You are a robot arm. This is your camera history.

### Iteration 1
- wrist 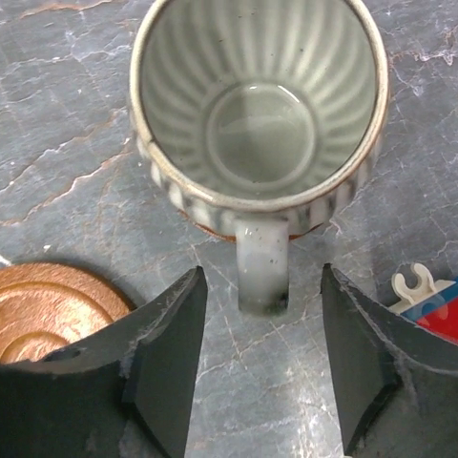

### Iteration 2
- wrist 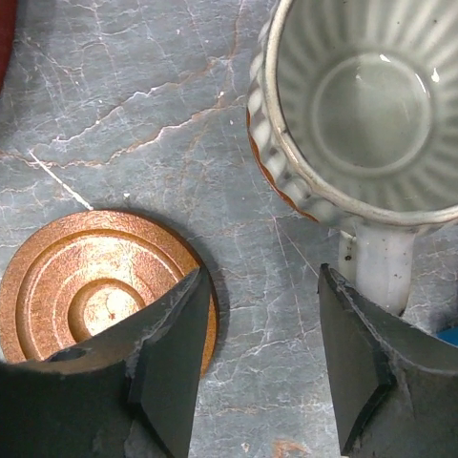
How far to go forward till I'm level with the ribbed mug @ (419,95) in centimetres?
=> Roughly 8.0 centimetres.
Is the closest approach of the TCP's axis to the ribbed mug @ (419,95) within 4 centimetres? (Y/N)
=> N.

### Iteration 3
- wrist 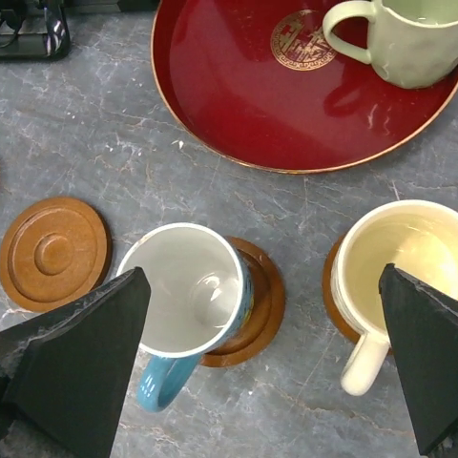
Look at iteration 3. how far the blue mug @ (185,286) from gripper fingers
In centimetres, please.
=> Roughly 17.9 centimetres.
